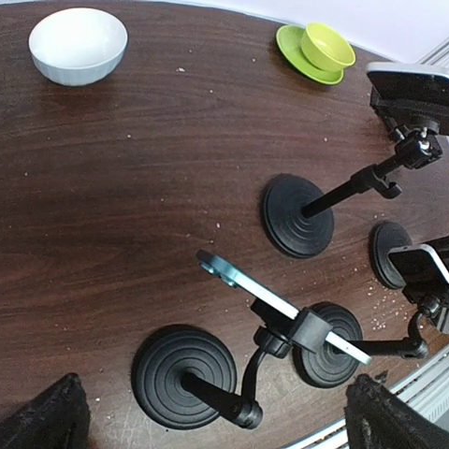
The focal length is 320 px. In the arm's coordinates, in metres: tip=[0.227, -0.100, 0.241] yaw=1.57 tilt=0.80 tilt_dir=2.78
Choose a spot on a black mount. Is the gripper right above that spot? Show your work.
Black mount: at (296, 210)
Spot straight below the gripper: (140, 351)
Error right in the picture ~ 0.183 m
Error up in the picture ~ 0.170 m
Picture right, in the arm's axes = (cos(yaw), sin(yaw)) = (cos(1.57), sin(1.57)) = (0.001, 1.000)
Picture up, in the arm's axes = (-sin(yaw), cos(yaw)) = (-1.000, 0.001)
Move = error right * picture right + error up * picture up = 0.183 * (0.001, 1.000) + 0.170 * (-1.000, 0.001) = (-0.170, 0.183) m
Target = tip + move = (0.227, -0.100) + (-0.170, 0.183) = (0.057, 0.083) m
Length of the move = sqrt((-0.170)**2 + 0.183**2) = 0.250 m
Lined up (within 0.02 m)? 0.250 >= 0.02, so no
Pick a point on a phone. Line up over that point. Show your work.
Phone: at (425, 83)
Spot straight below the gripper: (140, 351)
Error right in the picture ~ 0.155 m
Error up in the picture ~ 0.181 m
Picture right, in the arm's axes = (cos(yaw), sin(yaw)) = (cos(1.57), sin(1.57)) = (0.001, 1.000)
Picture up, in the arm's axes = (-sin(yaw), cos(yaw)) = (-1.000, 0.001)
Move = error right * picture right + error up * picture up = 0.155 * (0.001, 1.000) + 0.181 * (-1.000, 0.001) = (-0.181, 0.155) m
Target = tip + move = (0.227, -0.100) + (-0.181, 0.155) = (0.046, 0.055) m
Length of the move = sqrt((-0.181)**2 + 0.155**2) = 0.238 m
Lined up to begin with (within 0.02 m)? 0.238 >= 0.02, so no
